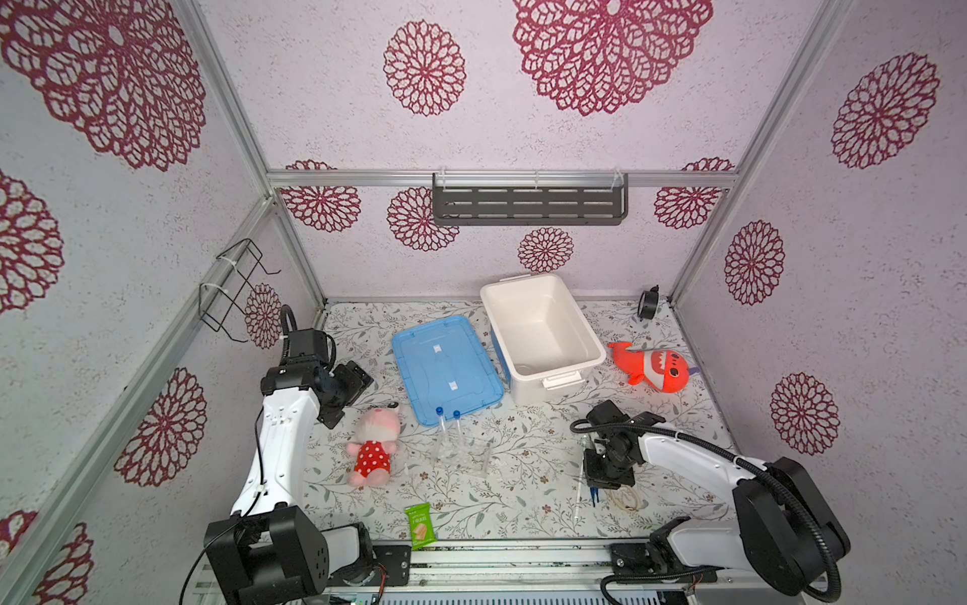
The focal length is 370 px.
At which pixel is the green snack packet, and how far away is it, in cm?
(422, 533), 78.6 cm
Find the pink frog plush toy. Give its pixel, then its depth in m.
(374, 446), 0.857 m
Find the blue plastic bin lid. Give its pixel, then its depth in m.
(444, 371), 1.035 m
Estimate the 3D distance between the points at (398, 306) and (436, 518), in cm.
66.2
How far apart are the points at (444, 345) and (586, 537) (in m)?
0.61
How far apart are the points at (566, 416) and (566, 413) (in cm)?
1.3
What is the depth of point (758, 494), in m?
0.44
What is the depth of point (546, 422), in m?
0.96
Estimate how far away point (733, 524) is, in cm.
53.9
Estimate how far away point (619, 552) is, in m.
0.77
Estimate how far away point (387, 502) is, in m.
0.84
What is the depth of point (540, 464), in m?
0.89
